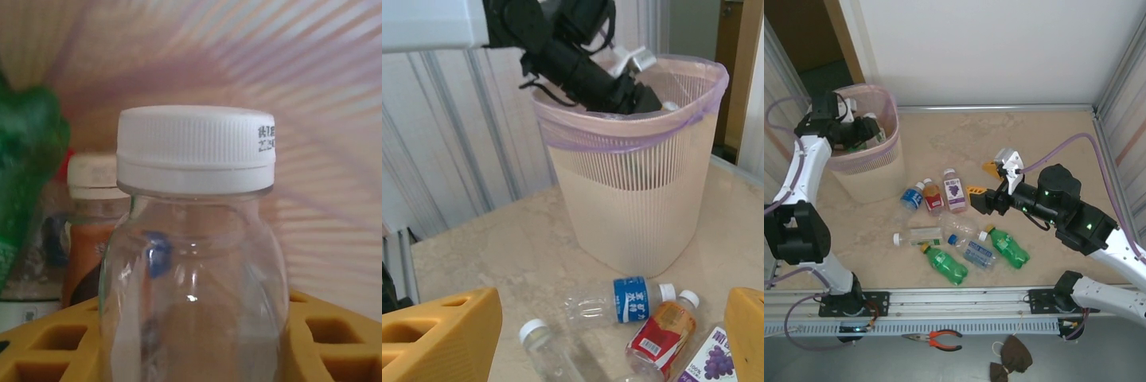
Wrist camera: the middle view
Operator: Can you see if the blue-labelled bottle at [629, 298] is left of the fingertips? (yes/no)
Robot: no
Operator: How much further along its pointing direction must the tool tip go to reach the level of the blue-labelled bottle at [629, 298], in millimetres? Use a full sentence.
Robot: Along where the gripper points, the separation between its tips and the blue-labelled bottle at [629, 298] is 255 mm.
